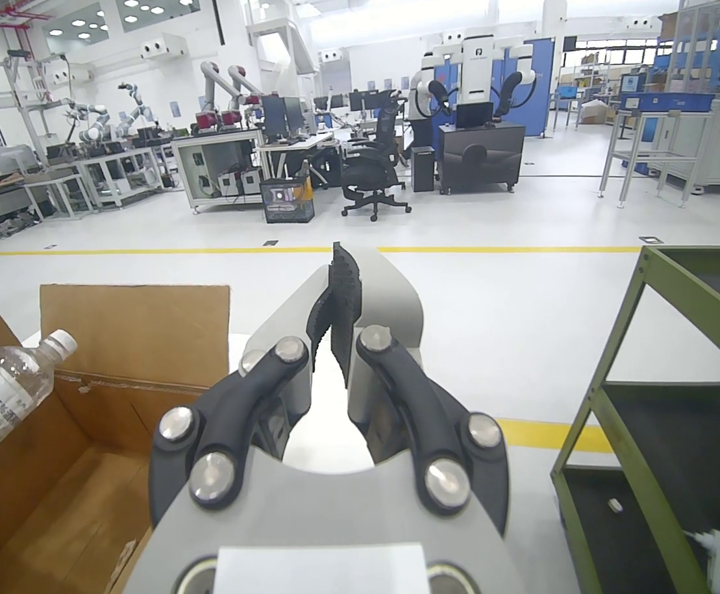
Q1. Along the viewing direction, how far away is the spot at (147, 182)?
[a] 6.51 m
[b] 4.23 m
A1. b

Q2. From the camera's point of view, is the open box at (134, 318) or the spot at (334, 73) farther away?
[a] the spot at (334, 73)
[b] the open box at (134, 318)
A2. a

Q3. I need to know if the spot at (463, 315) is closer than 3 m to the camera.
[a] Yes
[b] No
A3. a

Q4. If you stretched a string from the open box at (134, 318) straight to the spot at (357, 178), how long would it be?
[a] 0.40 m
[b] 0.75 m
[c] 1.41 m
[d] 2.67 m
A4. d

